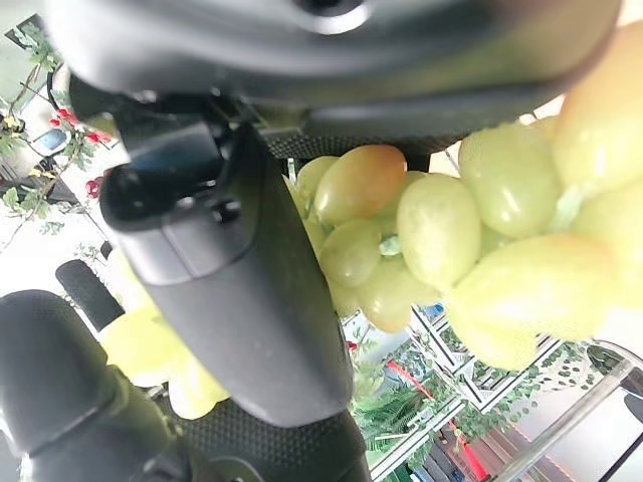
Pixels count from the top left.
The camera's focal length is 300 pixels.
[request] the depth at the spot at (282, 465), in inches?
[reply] Approx. 4.0 inches
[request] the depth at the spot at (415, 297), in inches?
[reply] Approx. 3.6 inches
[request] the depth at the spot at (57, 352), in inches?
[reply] Approx. 3.0 inches
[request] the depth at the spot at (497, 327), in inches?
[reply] Approx. 3.3 inches
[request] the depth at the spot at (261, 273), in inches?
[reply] Approx. 2.5 inches
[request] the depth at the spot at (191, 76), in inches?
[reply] Approx. 2.0 inches
